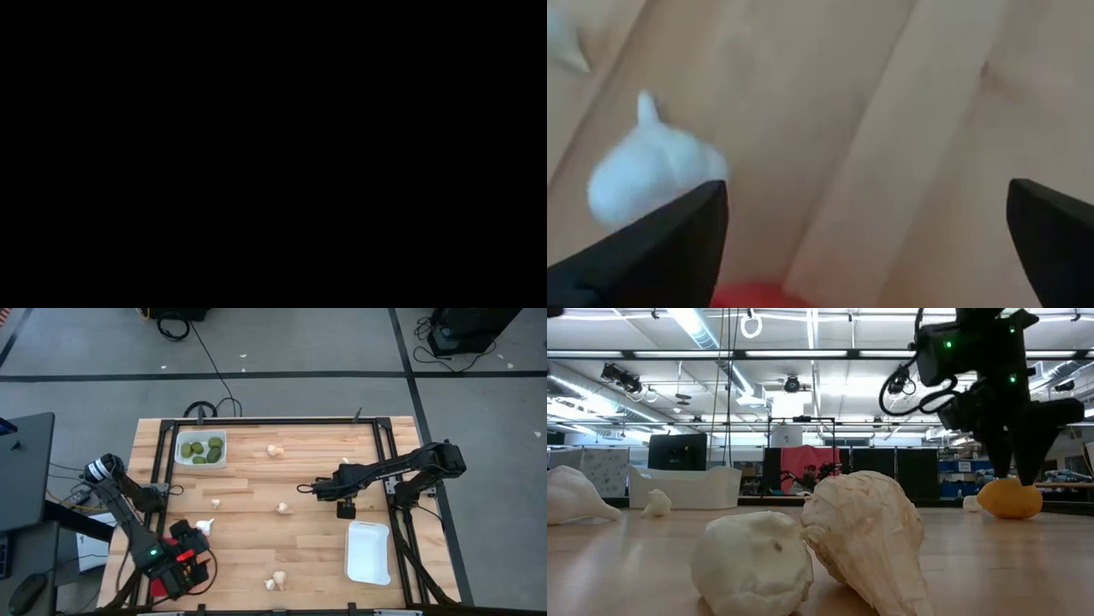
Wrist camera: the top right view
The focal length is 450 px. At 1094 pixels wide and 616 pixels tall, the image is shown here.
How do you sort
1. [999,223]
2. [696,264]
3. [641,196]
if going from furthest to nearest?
[999,223] > [641,196] > [696,264]

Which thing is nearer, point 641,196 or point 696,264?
point 696,264

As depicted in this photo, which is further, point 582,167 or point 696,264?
point 582,167

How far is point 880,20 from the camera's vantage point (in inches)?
9.31

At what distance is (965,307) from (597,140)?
21.1cm

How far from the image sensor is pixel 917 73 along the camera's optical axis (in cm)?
23.5

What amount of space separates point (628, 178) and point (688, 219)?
0.398ft

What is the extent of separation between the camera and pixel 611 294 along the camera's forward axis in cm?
6.3

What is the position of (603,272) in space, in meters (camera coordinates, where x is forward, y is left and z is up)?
(0.065, 0.030, -0.016)

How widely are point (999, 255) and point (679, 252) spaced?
0.625ft

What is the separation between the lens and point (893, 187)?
0.235 meters

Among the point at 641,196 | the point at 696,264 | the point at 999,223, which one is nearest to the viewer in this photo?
the point at 696,264

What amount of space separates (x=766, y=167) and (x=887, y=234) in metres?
0.072

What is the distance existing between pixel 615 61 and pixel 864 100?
0.451 ft

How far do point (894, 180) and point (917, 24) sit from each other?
0.275 ft

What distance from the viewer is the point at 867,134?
0.774 feet

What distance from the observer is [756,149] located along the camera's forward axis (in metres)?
0.240

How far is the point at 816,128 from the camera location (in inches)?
9.36

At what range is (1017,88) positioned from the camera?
0.759ft

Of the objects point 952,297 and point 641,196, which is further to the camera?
point 952,297

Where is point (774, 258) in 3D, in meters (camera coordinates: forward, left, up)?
(0.238, 0.023, -0.053)

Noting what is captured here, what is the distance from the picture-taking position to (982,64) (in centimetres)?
23.3

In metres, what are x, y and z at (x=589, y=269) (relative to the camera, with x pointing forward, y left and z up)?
(0.065, 0.032, -0.016)
